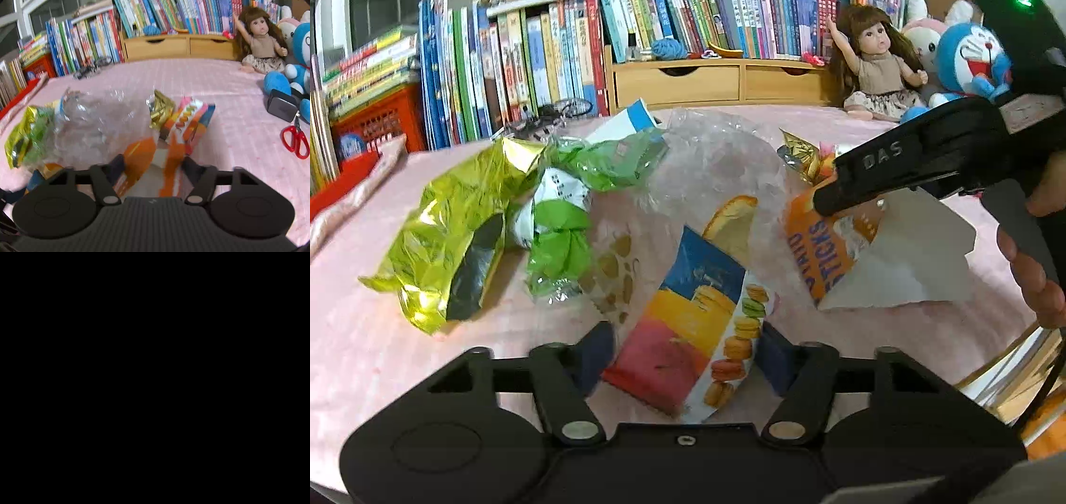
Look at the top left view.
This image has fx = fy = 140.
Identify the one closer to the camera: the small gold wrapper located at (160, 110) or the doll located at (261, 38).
The small gold wrapper sits closer.
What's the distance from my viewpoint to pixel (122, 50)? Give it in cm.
It's roughly 51.1 centimeters from the lens.
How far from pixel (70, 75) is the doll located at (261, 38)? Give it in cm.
Close to 75.5 centimeters.
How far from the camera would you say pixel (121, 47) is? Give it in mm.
Pixel (121, 47) sits about 504 millimeters away.
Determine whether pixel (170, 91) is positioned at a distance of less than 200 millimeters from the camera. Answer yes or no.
No
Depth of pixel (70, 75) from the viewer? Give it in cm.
Maybe 53.2 centimeters.
